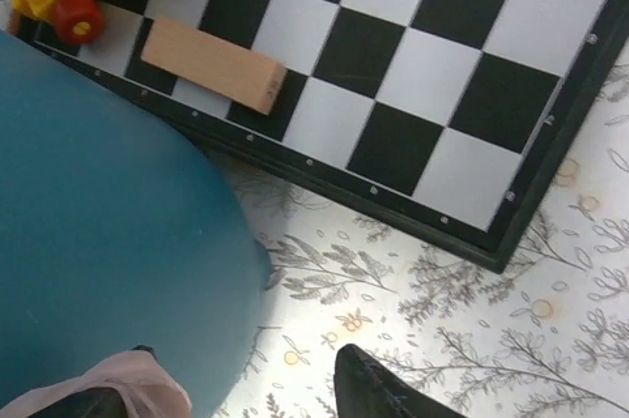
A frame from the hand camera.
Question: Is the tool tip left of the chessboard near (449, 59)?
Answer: Yes.

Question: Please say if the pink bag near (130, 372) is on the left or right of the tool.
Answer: left

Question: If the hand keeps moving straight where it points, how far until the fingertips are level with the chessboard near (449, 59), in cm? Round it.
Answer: 16

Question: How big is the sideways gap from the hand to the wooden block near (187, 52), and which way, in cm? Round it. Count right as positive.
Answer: -3

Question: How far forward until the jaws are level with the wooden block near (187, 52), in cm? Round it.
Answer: 19

